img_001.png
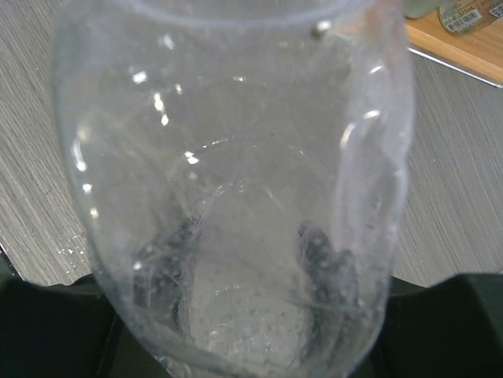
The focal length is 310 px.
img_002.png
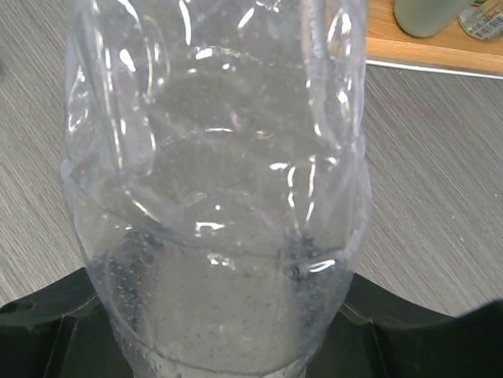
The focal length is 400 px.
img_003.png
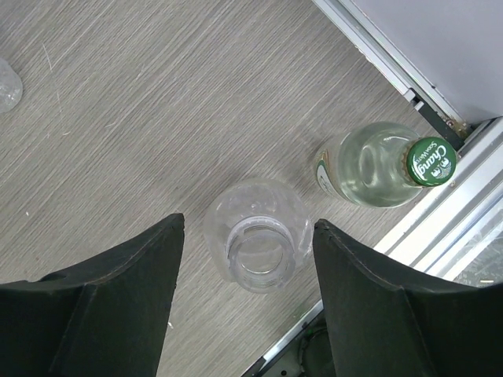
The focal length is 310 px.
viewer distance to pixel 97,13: 0.32 m
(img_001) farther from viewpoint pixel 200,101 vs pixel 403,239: Pixel 403,239
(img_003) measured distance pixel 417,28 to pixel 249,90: 0.18 m
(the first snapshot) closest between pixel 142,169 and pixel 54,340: Pixel 54,340
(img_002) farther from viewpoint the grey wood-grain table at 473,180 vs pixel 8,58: The grey wood-grain table at 473,180
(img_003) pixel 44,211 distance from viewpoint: 0.32 m
